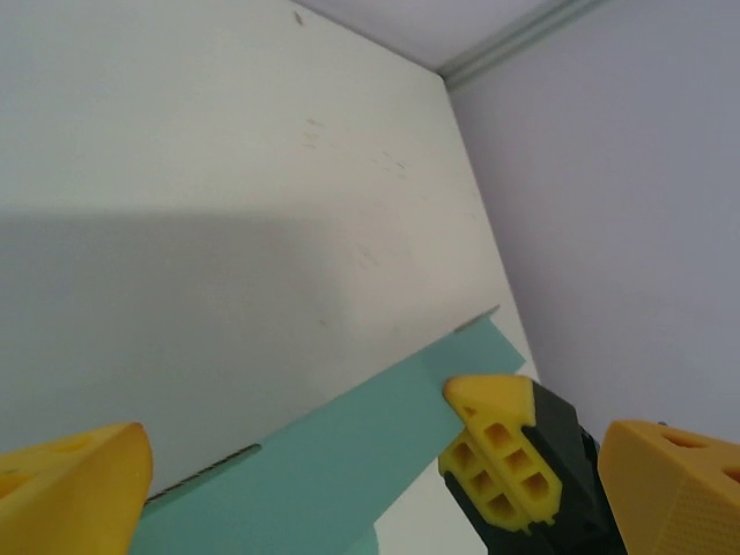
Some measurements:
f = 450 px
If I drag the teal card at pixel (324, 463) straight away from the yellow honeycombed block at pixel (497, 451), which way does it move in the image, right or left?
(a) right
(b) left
b
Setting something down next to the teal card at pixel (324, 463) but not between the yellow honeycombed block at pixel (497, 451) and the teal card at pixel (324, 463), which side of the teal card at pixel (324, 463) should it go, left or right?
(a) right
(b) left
b
